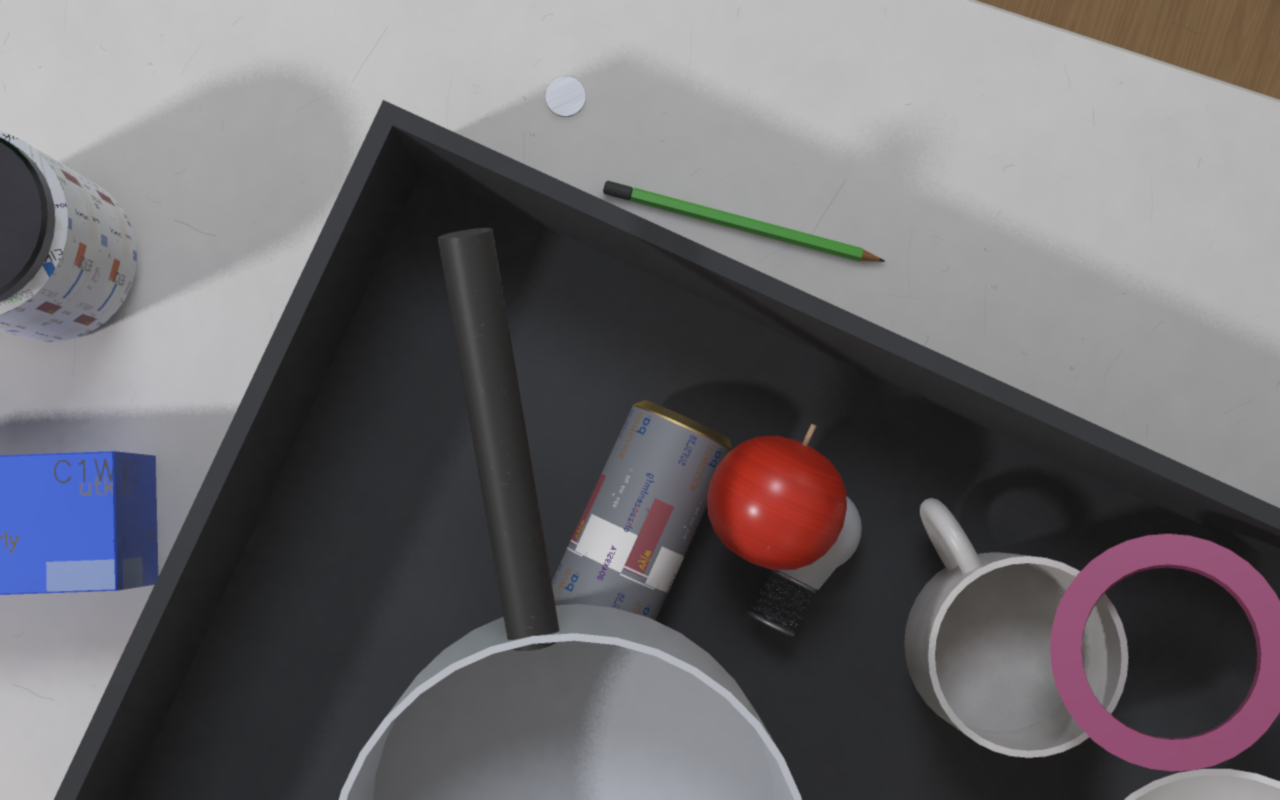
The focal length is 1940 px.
Operator: Need depth of the coin located at [565, 96] from the camera. No need to be exact.
Robot: 976 millimetres
Operator: How far is pixel [267, 385] from the can located at [641, 513]? No need to be exact.
Robot: 185 millimetres
Operator: What is the Euclidean distance between the coin located at [565, 96] and the pencil located at [738, 222]? No need to be exact.
Robot: 108 millimetres
Operator: How far does the camera sit from the pencil located at [738, 222]? No need to be exact.
Robot: 968 millimetres
Operator: When you look at this picture and think about how far things are from the camera, which would you say is nearer, pixel [267, 385] or pixel [970, 66]?
Robot: Pixel [267, 385]
Operator: How distant is pixel [562, 517] from pixel [495, 716]? No need to be exact.
Robot: 112 millimetres
Operator: Distance, pixel [306, 770] to pixel [970, 66]? No need to be exact.
Robot: 484 millimetres
Operator: Work out how far pixel [495, 716] is from the camera's viewpoint. No need to be exact.
Robot: 903 millimetres
